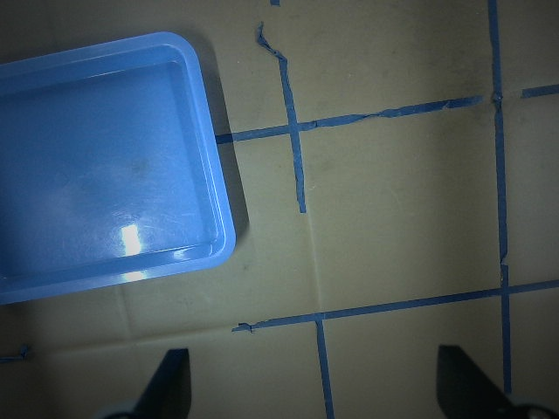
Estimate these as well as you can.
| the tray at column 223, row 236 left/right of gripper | Left |
